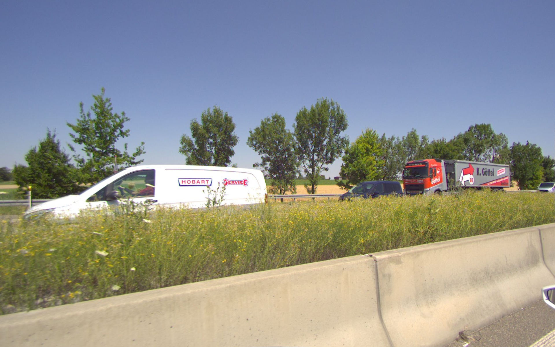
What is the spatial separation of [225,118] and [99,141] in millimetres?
9604

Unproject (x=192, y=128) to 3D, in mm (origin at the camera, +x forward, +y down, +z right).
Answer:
(24184, -3828, -7374)

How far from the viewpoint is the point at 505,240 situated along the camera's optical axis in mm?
3752

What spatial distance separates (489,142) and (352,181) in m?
27.9

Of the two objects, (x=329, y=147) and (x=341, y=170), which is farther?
(x=341, y=170)

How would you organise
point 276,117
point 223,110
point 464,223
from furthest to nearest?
point 276,117
point 223,110
point 464,223

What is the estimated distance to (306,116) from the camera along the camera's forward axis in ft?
97.6

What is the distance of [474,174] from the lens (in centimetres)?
2734

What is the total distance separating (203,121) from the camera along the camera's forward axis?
2500 centimetres

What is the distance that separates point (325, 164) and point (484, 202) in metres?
26.1

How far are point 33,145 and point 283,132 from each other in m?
18.7

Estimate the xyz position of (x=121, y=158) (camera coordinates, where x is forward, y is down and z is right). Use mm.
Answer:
(20613, -1163, -11420)

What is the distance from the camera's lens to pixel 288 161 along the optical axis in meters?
28.5

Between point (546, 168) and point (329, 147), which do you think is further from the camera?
point (546, 168)

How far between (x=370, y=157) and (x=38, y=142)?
30.7 m

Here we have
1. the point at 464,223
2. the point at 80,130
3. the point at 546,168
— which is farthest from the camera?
the point at 546,168

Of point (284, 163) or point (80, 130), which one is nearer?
point (80, 130)

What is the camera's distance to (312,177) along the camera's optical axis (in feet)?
97.8

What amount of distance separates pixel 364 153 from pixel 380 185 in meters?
18.6

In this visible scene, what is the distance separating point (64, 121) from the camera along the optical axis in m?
19.0

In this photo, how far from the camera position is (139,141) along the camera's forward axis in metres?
21.6

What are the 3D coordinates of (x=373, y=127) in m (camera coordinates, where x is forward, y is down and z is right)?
(34.66, -5.62, 11.46)

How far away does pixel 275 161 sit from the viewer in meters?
28.1
